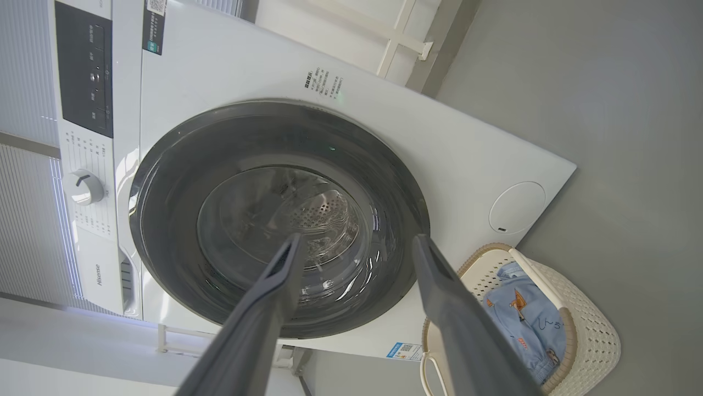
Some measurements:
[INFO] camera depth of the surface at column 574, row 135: 495 millimeters.
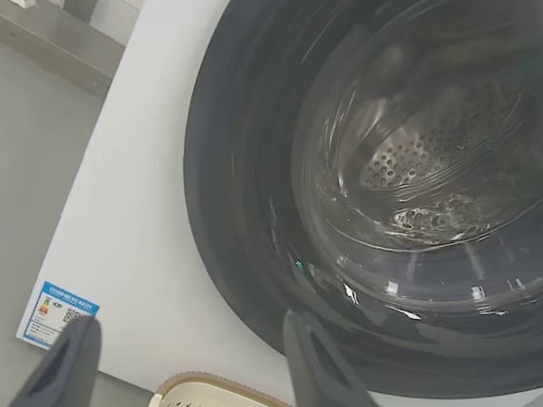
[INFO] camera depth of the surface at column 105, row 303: 479 millimeters.
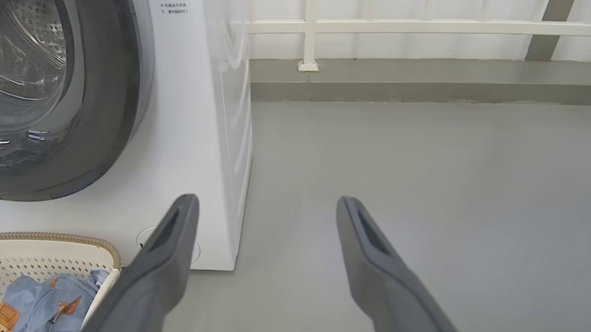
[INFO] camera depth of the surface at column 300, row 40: 1246 millimeters.
